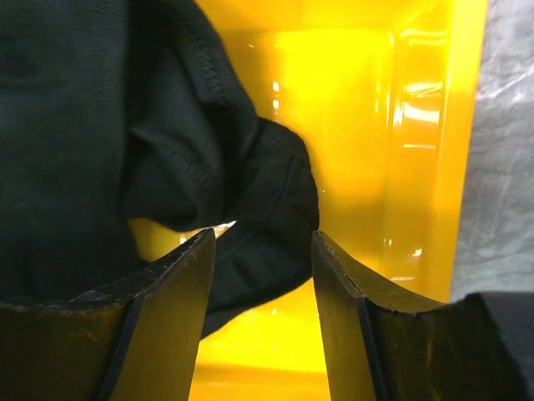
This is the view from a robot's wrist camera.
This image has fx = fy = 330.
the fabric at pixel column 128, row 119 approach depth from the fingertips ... 3.7 centimetres
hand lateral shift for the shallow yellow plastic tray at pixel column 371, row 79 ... 5.6 centimetres to the right
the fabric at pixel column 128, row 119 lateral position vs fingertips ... 5.9 centimetres to the left
